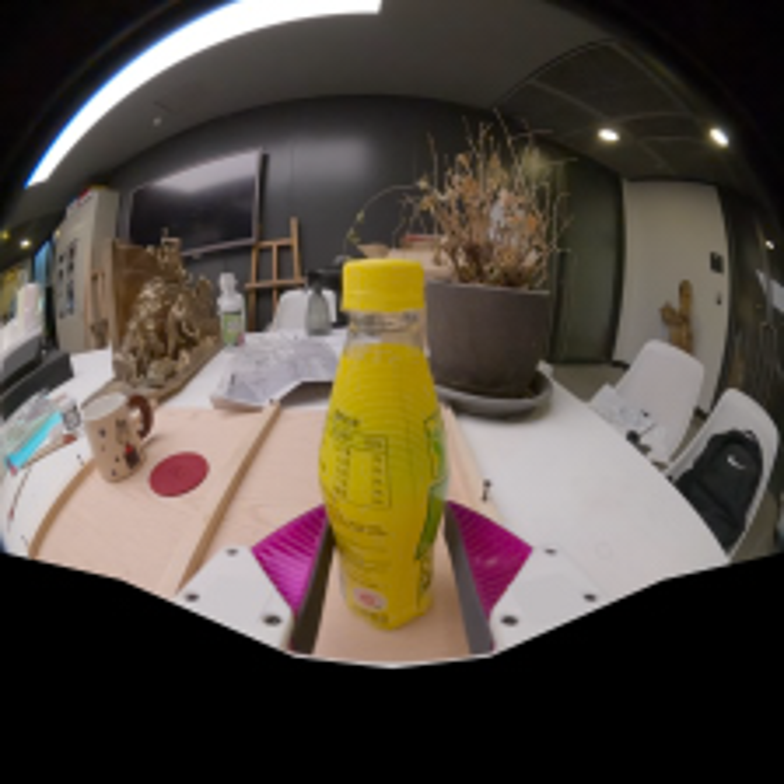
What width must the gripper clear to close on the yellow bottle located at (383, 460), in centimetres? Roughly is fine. 5 cm
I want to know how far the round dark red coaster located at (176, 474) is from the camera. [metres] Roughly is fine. 0.30 m
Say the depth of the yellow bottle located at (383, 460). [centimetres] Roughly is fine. 11 cm
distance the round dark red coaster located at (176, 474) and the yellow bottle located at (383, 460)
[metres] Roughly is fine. 0.34 m
